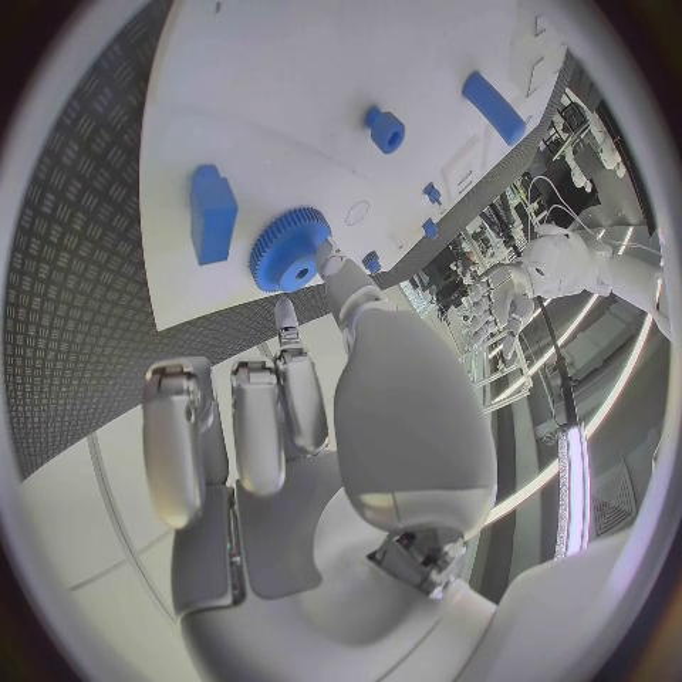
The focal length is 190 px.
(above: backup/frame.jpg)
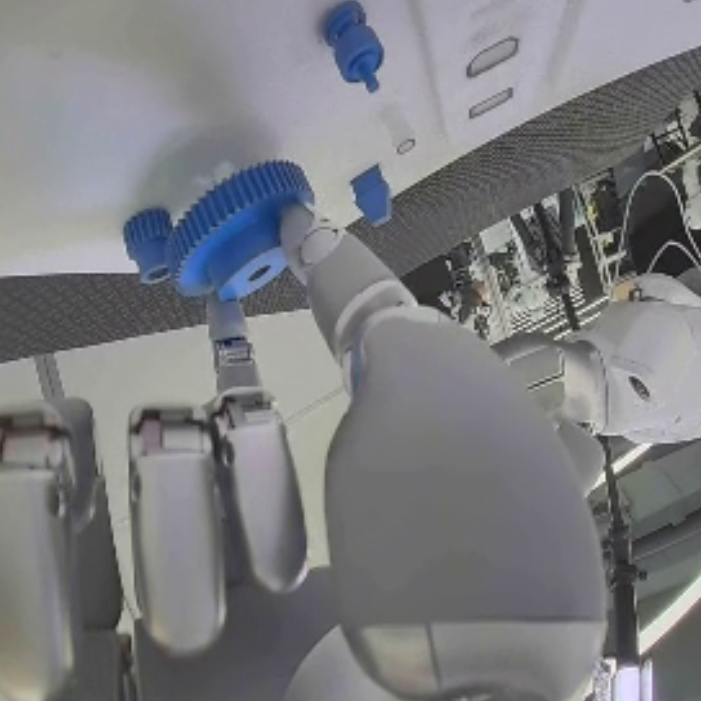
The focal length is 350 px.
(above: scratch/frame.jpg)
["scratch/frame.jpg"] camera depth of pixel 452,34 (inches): 4.2
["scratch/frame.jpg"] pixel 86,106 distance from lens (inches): 2.7
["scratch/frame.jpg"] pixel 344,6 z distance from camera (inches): 3.3
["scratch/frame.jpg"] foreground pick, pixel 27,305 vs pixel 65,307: pixel 27,305
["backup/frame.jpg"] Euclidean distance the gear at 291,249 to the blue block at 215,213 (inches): 2.5
